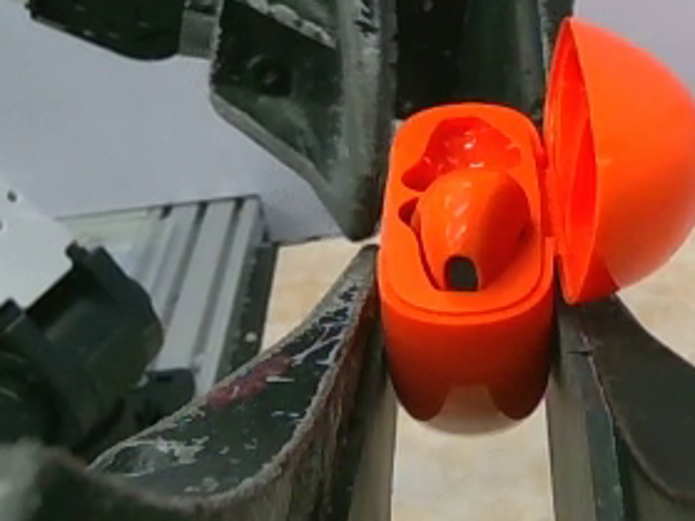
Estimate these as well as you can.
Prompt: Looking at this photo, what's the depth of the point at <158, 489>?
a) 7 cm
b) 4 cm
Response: a)

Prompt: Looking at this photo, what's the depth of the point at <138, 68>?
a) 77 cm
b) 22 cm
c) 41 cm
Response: a)

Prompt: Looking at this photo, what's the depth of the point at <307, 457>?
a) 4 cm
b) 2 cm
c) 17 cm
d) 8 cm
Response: d)

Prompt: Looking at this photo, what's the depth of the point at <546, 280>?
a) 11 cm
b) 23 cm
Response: a)

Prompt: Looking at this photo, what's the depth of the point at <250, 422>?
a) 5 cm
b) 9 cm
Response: b)

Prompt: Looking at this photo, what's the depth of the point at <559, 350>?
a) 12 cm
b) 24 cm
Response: a)

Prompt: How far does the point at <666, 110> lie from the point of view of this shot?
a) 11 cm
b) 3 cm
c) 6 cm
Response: a)

